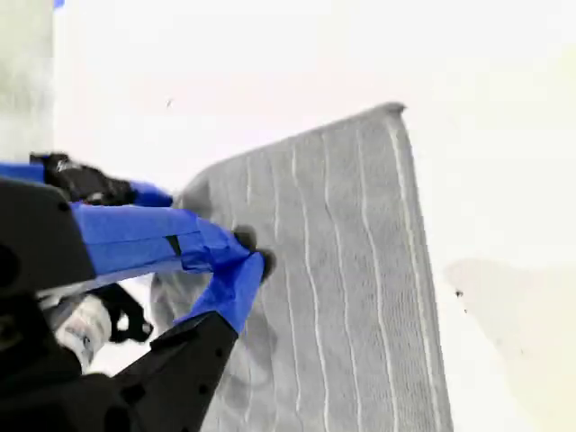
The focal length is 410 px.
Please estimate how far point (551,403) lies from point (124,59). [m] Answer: 0.461 m.
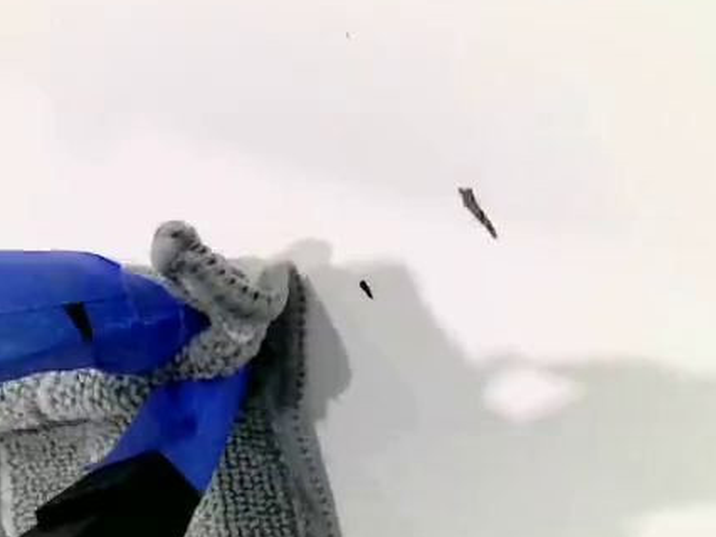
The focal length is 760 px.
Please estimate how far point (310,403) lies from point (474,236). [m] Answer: 0.045 m.
